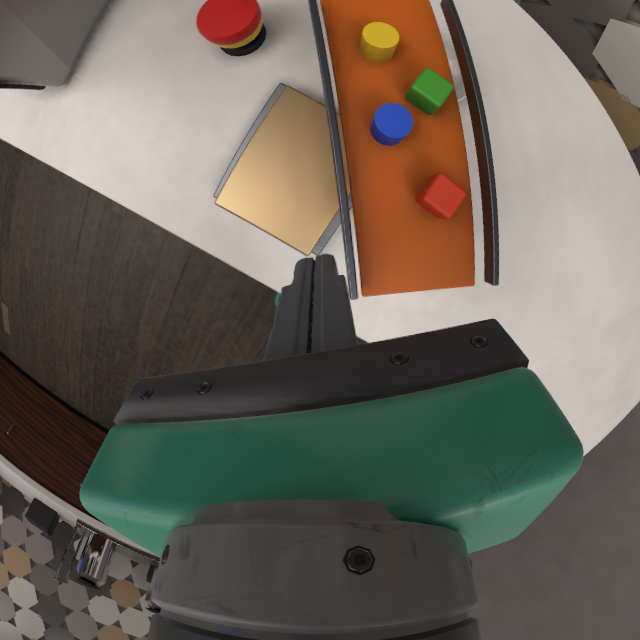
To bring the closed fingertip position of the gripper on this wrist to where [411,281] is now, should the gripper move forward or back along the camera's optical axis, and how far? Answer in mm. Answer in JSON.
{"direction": "forward", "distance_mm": 120}

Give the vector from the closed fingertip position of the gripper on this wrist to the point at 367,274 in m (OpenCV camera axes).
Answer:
(0.050, -0.018, 0.119)

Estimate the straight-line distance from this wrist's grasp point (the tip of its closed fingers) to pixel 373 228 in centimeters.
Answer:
13.3

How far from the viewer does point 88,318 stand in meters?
1.632

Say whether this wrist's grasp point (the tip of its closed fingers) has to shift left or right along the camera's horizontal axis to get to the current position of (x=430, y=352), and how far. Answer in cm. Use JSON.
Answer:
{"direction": "right", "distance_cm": 2.7}

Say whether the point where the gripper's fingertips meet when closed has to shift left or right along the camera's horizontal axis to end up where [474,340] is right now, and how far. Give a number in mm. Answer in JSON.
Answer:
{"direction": "right", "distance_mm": 39}

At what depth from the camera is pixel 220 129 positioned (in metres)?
0.381

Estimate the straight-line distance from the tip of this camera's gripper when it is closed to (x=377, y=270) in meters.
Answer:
0.134

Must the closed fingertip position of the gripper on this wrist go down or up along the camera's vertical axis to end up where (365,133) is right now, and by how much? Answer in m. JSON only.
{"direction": "up", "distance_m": 0.156}

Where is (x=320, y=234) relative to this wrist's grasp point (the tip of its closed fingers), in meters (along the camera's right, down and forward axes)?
(0.002, -0.092, 0.230)

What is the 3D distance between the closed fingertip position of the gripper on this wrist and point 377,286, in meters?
0.137

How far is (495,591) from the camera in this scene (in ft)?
8.050

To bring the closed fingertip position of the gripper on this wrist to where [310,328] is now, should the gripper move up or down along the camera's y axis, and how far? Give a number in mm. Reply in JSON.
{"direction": "down", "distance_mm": 32}

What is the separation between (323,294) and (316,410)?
0.244ft

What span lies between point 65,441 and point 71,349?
89.8cm

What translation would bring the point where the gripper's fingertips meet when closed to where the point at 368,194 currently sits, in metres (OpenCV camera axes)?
(0.049, -0.095, 0.093)

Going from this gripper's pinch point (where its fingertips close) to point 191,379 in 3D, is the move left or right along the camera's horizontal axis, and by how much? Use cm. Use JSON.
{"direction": "left", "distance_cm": 3.6}

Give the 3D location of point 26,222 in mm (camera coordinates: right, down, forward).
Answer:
(-1994, -662, 1264)

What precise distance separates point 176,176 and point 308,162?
226 mm

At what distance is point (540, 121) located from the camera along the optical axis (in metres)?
0.346
